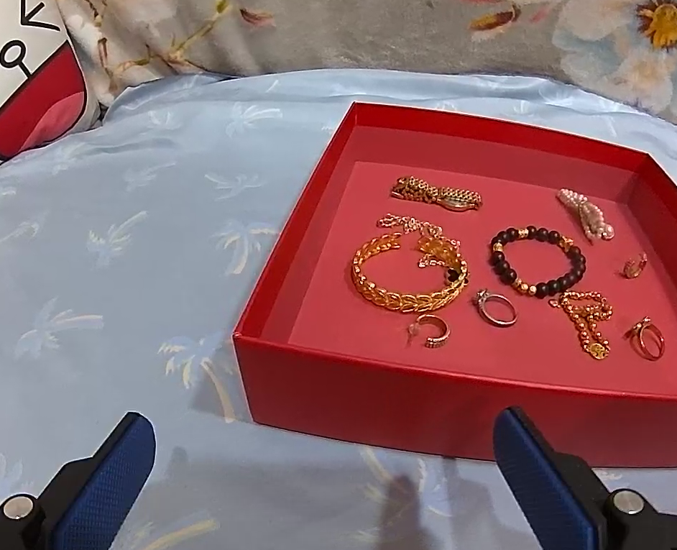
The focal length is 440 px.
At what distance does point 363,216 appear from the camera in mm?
275

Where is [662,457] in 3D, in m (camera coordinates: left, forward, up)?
(-0.132, 0.131, -0.072)

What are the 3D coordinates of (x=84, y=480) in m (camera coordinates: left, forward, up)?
(0.050, 0.070, -0.040)

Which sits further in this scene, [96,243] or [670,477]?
[96,243]

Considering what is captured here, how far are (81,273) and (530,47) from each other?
471mm

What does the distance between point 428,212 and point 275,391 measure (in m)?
0.18

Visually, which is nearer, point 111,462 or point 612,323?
point 111,462

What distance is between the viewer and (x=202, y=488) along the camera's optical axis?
0.14 m

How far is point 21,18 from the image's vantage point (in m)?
0.34

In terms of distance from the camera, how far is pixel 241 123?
36.6 cm

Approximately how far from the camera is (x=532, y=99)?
41.1 cm

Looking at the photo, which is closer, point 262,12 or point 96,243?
point 96,243

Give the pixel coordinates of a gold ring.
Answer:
(646,338)

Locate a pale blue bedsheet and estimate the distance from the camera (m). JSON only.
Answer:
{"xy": [47, 322], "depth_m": 0.195}

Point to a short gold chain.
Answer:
(587,322)

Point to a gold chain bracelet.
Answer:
(410, 280)

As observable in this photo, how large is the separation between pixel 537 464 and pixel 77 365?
18.8 centimetres

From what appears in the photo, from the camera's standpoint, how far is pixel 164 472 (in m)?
0.14

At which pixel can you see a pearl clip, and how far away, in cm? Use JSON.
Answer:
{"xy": [585, 214], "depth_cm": 27.2}

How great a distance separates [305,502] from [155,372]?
8.7cm

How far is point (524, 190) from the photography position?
0.31 metres

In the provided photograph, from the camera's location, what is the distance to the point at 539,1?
1.179 feet

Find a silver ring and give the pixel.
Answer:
(496,309)
